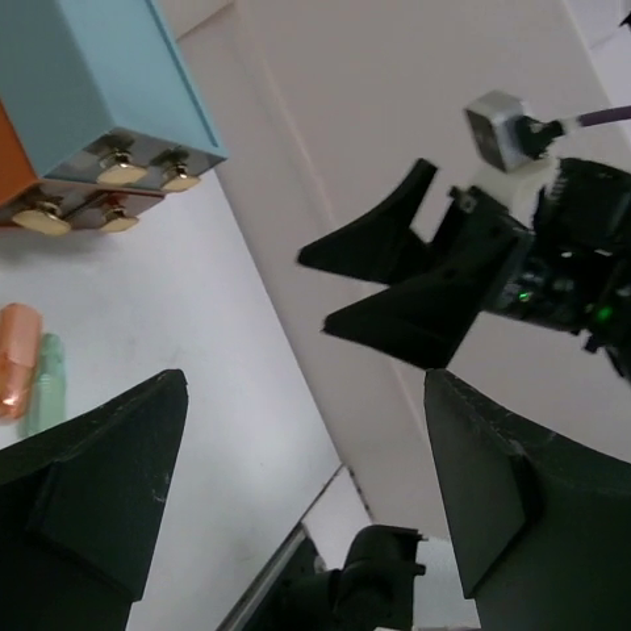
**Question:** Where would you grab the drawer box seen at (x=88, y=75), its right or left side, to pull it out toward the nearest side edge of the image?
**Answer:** Left

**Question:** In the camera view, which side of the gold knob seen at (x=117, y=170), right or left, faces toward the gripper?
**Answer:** Right

